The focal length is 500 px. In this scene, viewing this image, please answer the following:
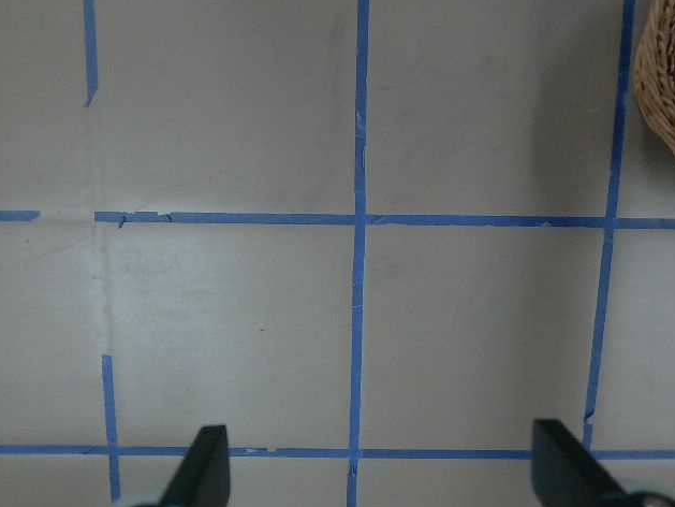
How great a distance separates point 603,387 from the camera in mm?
494

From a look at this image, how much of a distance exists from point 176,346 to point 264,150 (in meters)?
0.21

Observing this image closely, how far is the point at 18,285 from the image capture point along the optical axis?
1.572ft

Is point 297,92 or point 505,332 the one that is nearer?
point 297,92

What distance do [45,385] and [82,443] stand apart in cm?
7.0

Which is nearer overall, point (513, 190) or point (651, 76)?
point (651, 76)

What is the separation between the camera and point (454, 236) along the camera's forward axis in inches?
18.46

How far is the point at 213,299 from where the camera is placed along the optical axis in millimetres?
480

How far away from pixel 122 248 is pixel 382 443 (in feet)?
1.04

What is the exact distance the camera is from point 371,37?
44.0 cm

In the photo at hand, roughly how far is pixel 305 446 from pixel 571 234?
0.33 metres

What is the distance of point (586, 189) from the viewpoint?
461 mm

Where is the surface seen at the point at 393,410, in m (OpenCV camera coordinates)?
(0.056, 0.157, 0.498)

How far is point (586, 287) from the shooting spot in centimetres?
47.7

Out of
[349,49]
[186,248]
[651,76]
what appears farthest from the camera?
[186,248]

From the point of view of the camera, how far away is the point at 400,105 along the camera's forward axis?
0.45 m

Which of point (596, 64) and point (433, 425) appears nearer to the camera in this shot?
point (596, 64)

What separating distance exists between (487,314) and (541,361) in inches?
2.89

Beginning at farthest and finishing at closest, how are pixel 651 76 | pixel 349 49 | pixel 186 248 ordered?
1. pixel 186 248
2. pixel 349 49
3. pixel 651 76

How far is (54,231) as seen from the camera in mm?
470

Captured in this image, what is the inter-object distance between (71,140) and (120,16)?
4.66 inches

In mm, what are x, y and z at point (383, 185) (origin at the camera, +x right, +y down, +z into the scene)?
(43, -63, 461)

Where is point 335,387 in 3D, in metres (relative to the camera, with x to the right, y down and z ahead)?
(-0.002, 0.132, 0.494)
